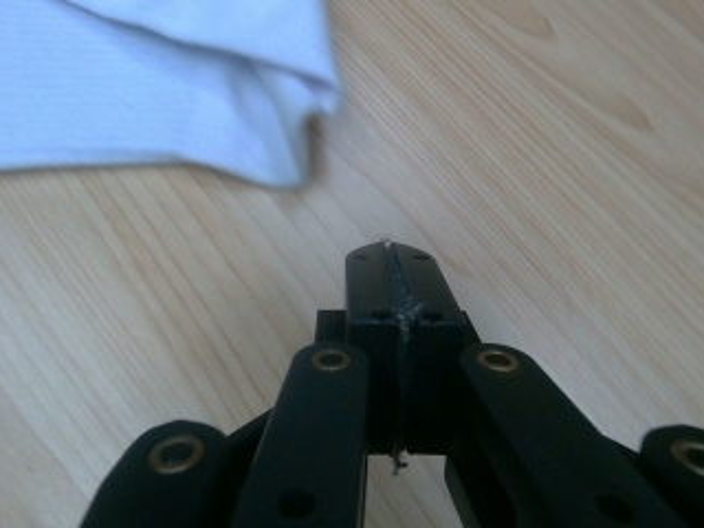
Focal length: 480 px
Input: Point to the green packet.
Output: No green packet visible.
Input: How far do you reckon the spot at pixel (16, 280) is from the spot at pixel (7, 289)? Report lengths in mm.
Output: Around 3 mm.
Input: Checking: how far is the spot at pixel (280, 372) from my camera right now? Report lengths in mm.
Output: Around 130 mm.
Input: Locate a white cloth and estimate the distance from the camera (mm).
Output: (102, 91), 147 mm
